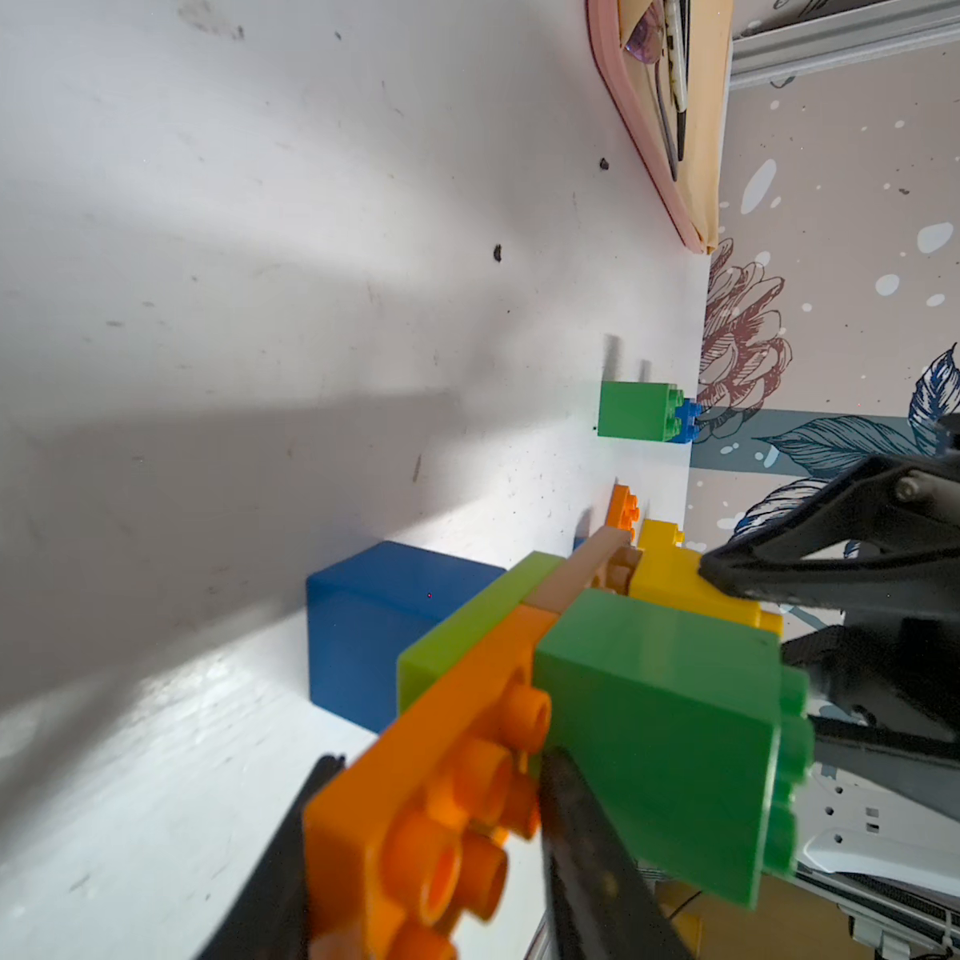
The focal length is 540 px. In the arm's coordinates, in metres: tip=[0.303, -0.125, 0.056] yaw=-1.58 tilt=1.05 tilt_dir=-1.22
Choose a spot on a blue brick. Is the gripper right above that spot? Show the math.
Blue brick: pixel (377, 622)
Spot straight below the gripper: (436, 774)
Gap right in the picture ≈ 0.019 m, ignoring height (the point only appears left of the landing spot because of the viewpoint)
Gap up in the picture ≈ 0.013 m
Picture right, in the arm's axes = (cos(yaw), sin(yaw)) = (cos(-1.58), sin(-1.58)) = (-0.009, -1.000)
Picture up, in the arm's axes = (-sin(yaw), cos(yaw)) = (1.000, -0.009)
Move = gap right × picture right + gap up × picture up = 0.019 × (-0.009, -1.000) + 0.013 × (1.000, -0.009) = (0.013, -0.019) m
New position = tip + move = (0.303, -0.125) + (0.013, -0.019) = (0.316, -0.144) m
Length of the move = √(0.013² + (-0.019)²) = 0.023 m
Lined up (within 0.02 m)? 0.023 ≥ 0.02, so no
